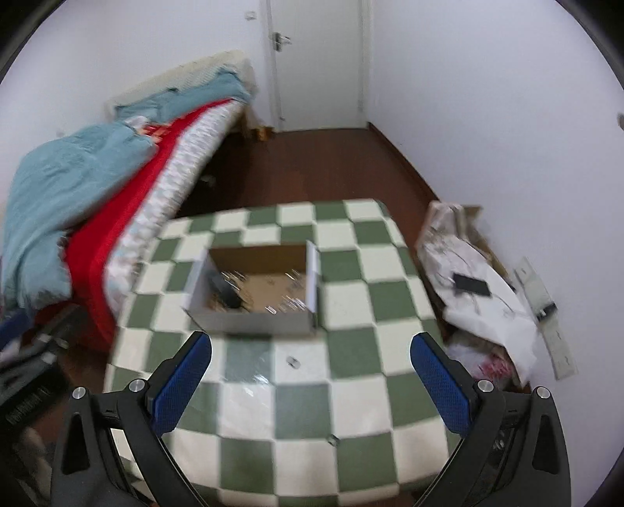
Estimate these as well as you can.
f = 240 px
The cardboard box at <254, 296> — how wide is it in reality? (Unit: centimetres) about 13.3 cm
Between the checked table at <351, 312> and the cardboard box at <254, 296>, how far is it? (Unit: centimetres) about 15.6 cm
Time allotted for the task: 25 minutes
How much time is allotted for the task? 25 minutes
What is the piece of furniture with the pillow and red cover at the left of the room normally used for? It is a bed, which is normally used for sleeping or resting.
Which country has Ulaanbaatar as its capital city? Ulaanbaatar is the capital city of Mongolia.
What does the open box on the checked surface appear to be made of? It appears to be made of cardboard.
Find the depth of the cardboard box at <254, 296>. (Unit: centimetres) about 38.0 cm
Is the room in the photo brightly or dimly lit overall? The room is brightly lit overall.
